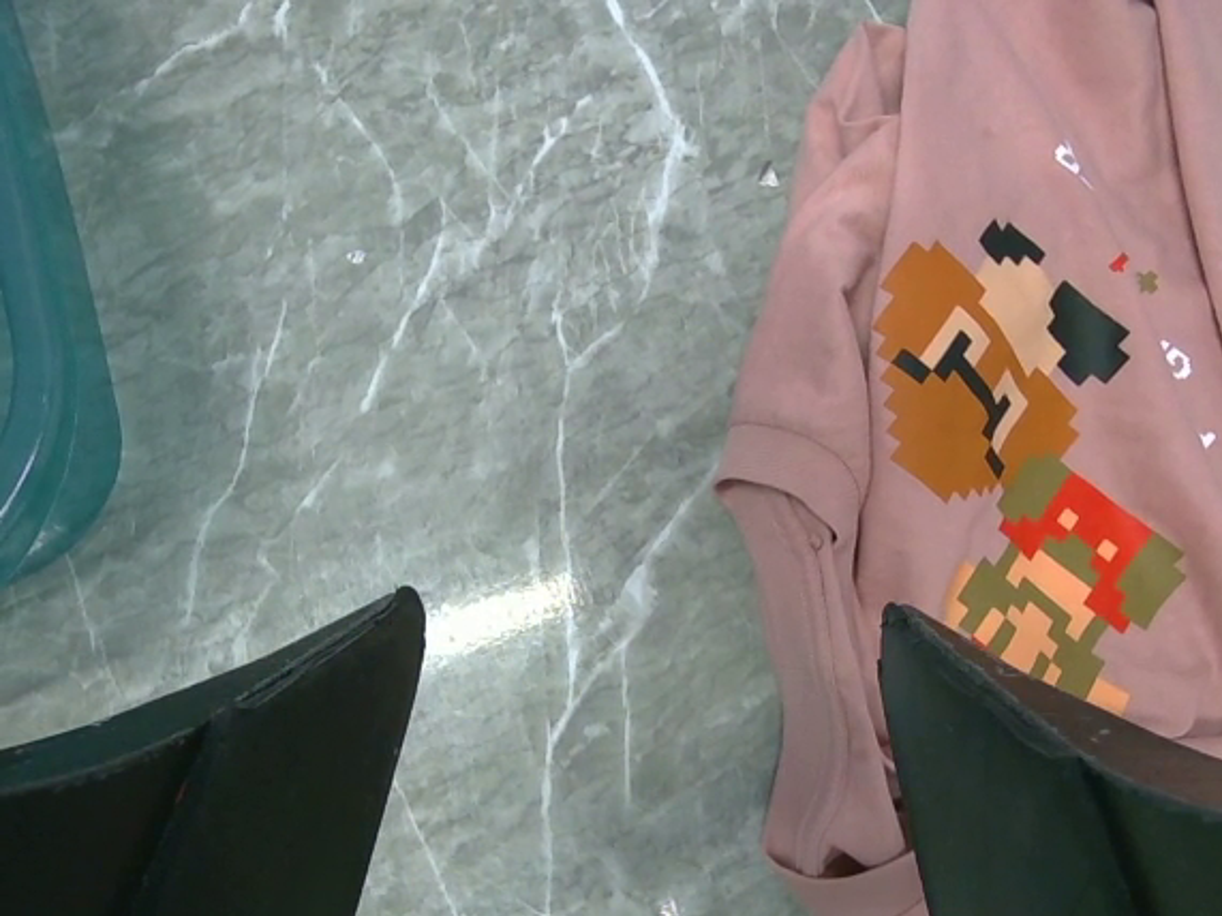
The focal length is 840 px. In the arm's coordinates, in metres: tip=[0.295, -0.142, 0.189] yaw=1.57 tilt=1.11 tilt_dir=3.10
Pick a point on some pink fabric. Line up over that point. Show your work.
Pink fabric: at (1182, 138)
Spot straight below the gripper: (632, 669)
Gap right in the picture ≈ 0.242 m
Gap up in the picture ≈ 0.238 m
Picture right, in the arm's axes = (cos(yaw), sin(yaw)) = (cos(1.57), sin(1.57)) = (0.001, 1.000)
Picture up, in the arm's axes = (-sin(yaw), cos(yaw)) = (-1.000, 0.001)
Move = gap right × picture right + gap up × picture up = 0.242 × (0.001, 1.000) + 0.238 × (-1.000, 0.001) = (-0.238, 0.242) m
New position = tip + move = (0.295, -0.142) + (-0.238, 0.242) = (0.057, 0.100) m
Distance to move = √((-0.238)² + 0.242²) = 0.339 m
Lined up before the move (within 0.02 m)? 0.339 ≥ 0.02, so no
